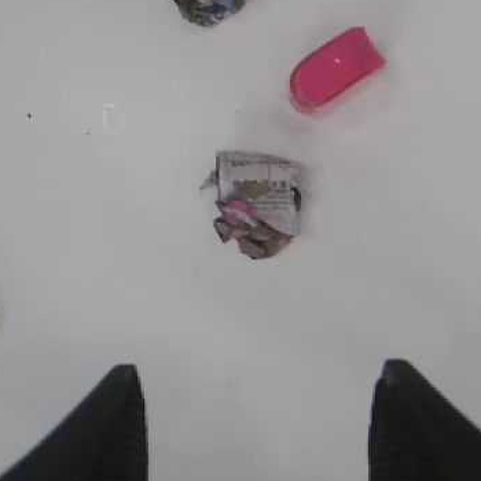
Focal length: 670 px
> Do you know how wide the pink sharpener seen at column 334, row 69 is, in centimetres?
2.0 cm.
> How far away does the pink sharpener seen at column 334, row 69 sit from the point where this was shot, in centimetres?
25.6 cm.
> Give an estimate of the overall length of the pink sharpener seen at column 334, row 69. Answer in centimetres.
3.9 cm.
